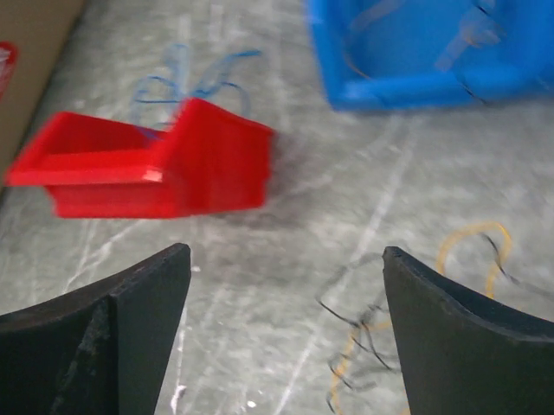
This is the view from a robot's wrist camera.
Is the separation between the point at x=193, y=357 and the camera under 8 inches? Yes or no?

No.

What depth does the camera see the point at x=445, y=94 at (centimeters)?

28.3 centimeters.

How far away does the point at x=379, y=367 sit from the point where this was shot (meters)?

0.324 meters or so.

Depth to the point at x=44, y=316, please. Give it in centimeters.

Approximately 7.9 centimeters.

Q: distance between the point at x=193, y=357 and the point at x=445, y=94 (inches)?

13.5 inches

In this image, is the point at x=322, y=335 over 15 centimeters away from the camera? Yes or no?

Yes.

